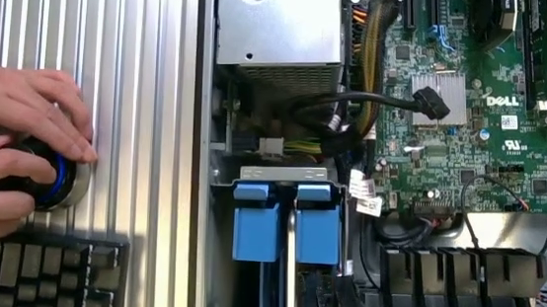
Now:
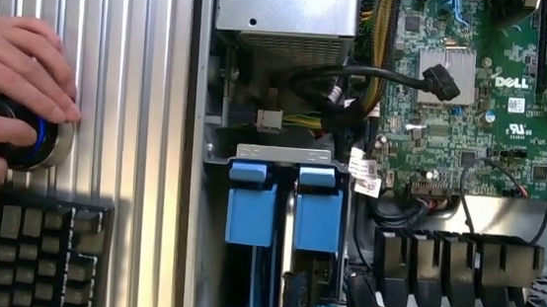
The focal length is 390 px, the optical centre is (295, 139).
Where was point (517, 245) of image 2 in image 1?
[520, 255]
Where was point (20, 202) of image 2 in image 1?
[40, 242]
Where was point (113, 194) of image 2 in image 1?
[128, 230]
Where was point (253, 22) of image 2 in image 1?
[249, 56]
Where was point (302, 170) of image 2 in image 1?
[300, 187]
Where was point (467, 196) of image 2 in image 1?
[470, 214]
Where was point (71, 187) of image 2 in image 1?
[88, 224]
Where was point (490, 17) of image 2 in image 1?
[474, 41]
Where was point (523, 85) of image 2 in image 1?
[514, 103]
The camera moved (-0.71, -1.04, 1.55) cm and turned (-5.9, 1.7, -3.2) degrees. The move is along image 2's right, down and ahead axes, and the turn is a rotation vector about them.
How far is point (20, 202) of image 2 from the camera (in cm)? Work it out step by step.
In image 1: (40, 242)
Lens distortion: small
With the camera's turn undone = (40, 242) rotated by (5.9, -1.7, 3.2) degrees = (24, 187)
Disparity in y = 187 - 202 = -15 px
Pixels from centre = 187 - 139 = 48 px
Depth = (focal length * move down - pixels from centre * move ahead) / disparity = (390 * (-1.04) - 48 * 1.55) / (-15) = (-405.6 - 74.4) / (-15) = -480 / (-15) = 32.0 cm
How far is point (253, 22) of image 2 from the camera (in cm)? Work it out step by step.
In image 1: (249, 56)
Lens distortion: small
With the camera's turn undone = (249, 56) rotated by (5.9, -1.7, 3.2) degrees = (242, 10)
Disparity in y = 10 - 22 = -12 px
Pixels from centre = 10 - 139 = -129 px
Depth = (focal length * move down - pixels from centre * move ahead) / disparity = (390 * (-1.04) - (-129) * 1.55) / (-12) = (-405.6 - (-199.95)) / (-12) = -205.65 / (-12) = 17.1 cm
